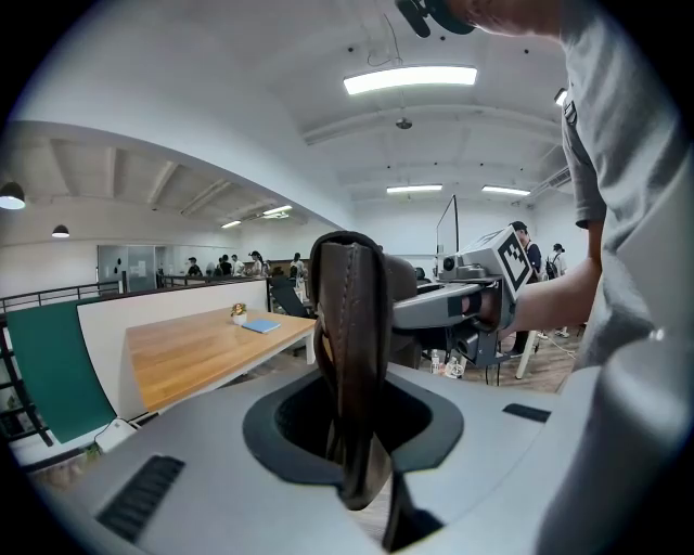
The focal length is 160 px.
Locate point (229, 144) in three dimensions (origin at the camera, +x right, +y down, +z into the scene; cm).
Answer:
(-127.1, -146.0, 125.3)

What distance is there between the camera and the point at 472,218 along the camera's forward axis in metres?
3.883

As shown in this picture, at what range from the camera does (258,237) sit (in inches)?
244.83

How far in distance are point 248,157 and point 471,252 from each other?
235.2 centimetres

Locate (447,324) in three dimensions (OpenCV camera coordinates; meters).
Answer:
(0.099, 0.046, 0.142)

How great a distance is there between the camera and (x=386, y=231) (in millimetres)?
4752

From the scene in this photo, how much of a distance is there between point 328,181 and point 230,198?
3.557 meters

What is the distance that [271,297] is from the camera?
79.60 inches

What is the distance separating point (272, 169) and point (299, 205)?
2.447 feet

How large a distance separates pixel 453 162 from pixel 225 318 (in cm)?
473.9

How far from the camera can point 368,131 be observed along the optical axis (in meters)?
2.315

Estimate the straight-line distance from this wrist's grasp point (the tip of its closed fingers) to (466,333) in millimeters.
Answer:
149

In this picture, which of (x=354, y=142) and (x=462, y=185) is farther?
(x=462, y=185)

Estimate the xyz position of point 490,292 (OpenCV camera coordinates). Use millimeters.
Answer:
(158, 15, 144)

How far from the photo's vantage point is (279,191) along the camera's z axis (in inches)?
80.84

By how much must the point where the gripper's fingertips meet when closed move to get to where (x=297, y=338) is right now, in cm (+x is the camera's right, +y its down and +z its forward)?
(-28.9, 30.2, 79.1)

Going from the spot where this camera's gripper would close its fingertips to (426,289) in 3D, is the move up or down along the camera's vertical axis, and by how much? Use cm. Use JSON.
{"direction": "up", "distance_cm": 3.8}

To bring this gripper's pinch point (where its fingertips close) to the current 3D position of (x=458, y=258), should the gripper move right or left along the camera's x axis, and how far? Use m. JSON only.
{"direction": "right", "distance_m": 0.138}

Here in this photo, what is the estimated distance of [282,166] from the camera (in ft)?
6.788

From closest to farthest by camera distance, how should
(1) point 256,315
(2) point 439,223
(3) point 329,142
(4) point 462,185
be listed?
(1) point 256,315 < (2) point 439,223 < (3) point 329,142 < (4) point 462,185

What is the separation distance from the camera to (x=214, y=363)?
504 millimetres

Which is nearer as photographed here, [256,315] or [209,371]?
[209,371]

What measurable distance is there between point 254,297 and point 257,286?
136 millimetres

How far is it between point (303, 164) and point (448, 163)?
313.6 centimetres

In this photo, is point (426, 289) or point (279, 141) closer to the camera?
point (426, 289)

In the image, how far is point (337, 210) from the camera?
388.1 cm

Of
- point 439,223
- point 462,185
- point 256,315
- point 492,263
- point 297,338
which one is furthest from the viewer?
point 462,185
